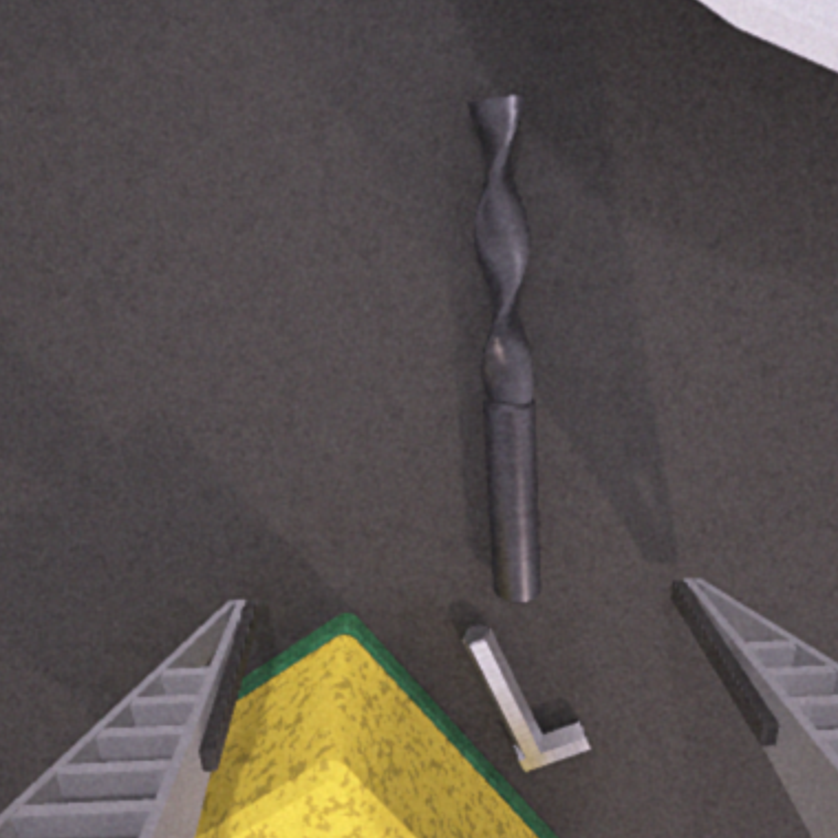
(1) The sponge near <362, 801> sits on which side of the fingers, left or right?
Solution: Left.
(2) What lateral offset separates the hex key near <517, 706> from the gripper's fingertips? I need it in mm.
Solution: Right 12mm.
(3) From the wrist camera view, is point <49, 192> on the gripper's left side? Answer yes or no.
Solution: Yes.
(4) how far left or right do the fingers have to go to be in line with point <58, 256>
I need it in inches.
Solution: Left 2.8in.
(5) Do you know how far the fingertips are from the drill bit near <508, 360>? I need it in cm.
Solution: 4.9cm.
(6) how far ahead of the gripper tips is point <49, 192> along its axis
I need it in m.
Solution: 0.009m.
